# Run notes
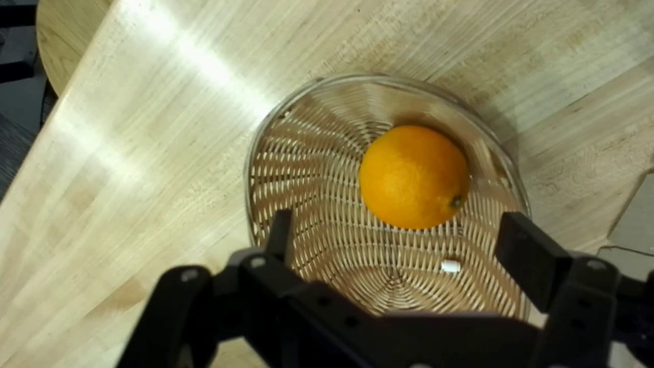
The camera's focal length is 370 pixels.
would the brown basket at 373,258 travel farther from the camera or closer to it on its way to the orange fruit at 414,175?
Closer.

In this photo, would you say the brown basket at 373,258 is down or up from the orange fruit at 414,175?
Down.

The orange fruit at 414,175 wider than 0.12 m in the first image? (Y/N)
N.

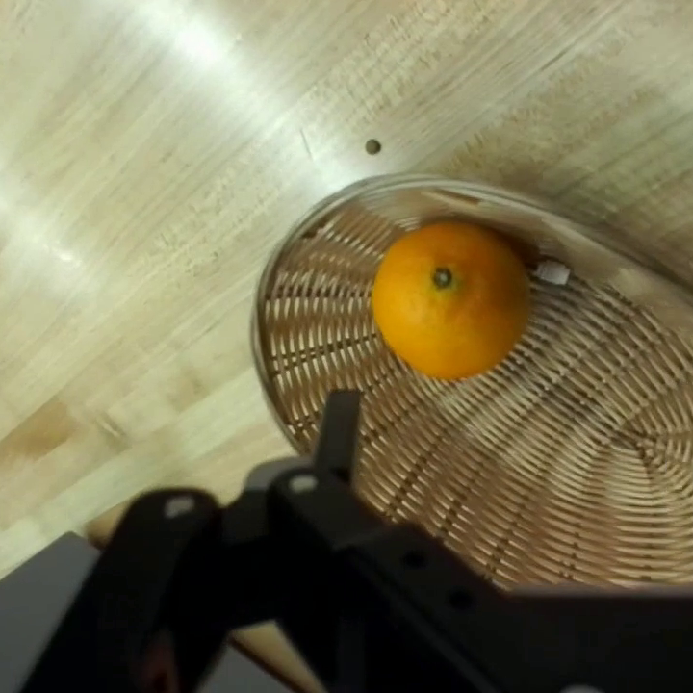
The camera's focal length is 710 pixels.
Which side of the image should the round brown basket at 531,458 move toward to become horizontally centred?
Left.

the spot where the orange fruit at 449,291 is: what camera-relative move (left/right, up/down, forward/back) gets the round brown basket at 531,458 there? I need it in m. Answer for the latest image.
Left 0.039 m, up 0.066 m, back 0.066 m.

